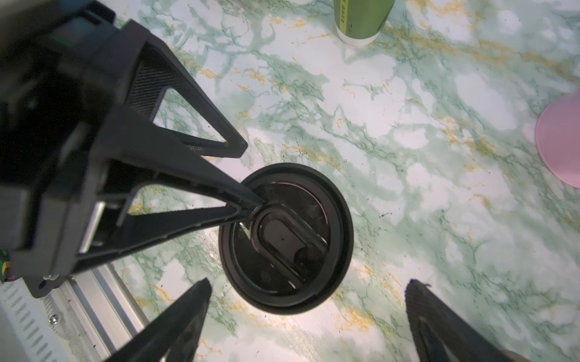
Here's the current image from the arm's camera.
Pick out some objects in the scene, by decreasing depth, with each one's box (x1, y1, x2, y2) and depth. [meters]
1. green paper cup: [334, 0, 395, 46], 0.232 m
2. black round lid cup: [219, 164, 353, 314], 0.119 m

